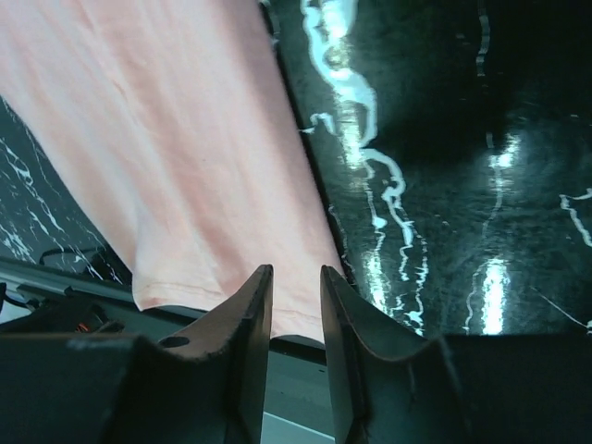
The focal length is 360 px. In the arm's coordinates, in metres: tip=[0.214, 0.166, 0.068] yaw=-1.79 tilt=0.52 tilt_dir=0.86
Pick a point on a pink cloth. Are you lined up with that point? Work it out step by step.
Pink cloth: at (153, 102)
Going straight down, the gripper lands at: (346, 203)
Offset right in the picture ~ -0.120 m
Offset up in the picture ~ 0.039 m
Picture right, in the arm's axes = (cos(yaw), sin(yaw)) = (cos(-1.79), sin(-1.79)) = (-0.217, -0.976)
Picture up, in the arm's axes = (-sin(yaw), cos(yaw)) = (0.976, -0.217)
Move = offset right * picture right + offset up * picture up = -0.120 * (-0.217, -0.976) + 0.039 * (0.976, -0.217) = (0.064, 0.109) m
New position = tip + move = (0.214, 0.166) + (0.064, 0.109) = (0.278, 0.275) m
Distance to move = sqrt(0.064**2 + 0.109**2) = 0.126 m
Lined up (within 0.02 m)? 0.126 >= 0.02, so no
